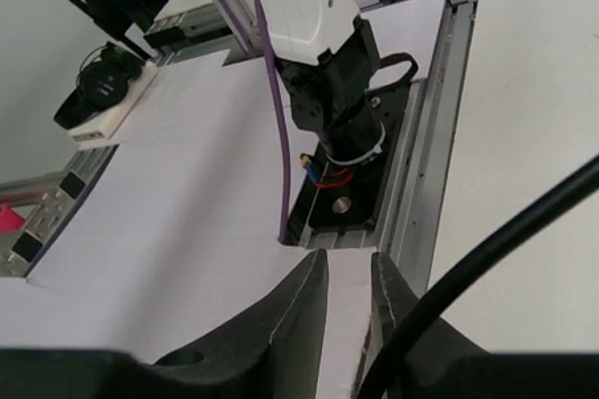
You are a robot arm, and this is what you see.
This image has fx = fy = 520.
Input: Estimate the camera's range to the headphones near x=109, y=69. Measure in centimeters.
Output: About 82.5 centimeters from the camera.
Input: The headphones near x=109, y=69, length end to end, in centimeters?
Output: around 15.6 centimeters
